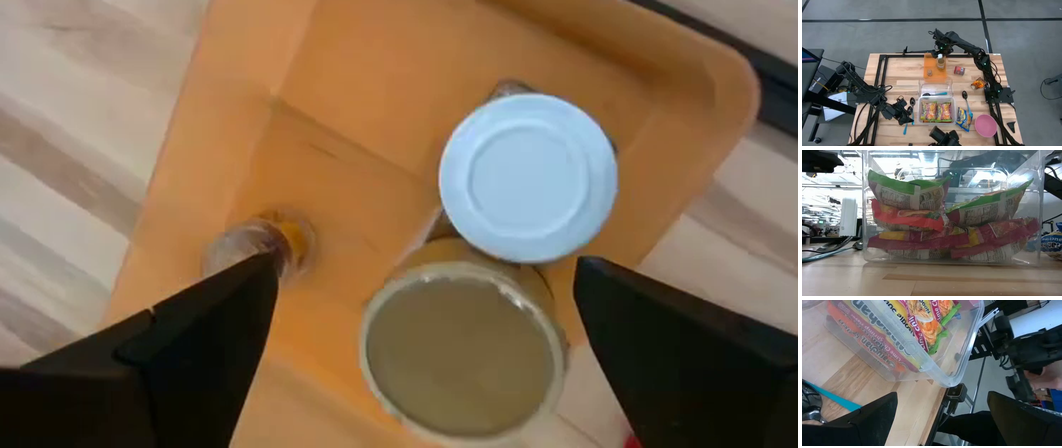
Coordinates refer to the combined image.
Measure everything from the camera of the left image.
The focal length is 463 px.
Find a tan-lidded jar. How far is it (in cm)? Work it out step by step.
Position in the image: (464, 346)
Edges: (368, 304), (562, 389)
Size in the image = sqrt((562 - 368)^2 + (389 - 304)^2) = 212 px
Real size ≈ 5.9 cm
Depth = focal length * real size / size in the image = 463 * 5.9 / 212 = 12.9 cm
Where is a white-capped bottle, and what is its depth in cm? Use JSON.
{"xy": [528, 179], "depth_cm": 11.9}
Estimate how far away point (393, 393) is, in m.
0.141
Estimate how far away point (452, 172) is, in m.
0.126
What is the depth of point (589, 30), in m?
0.193
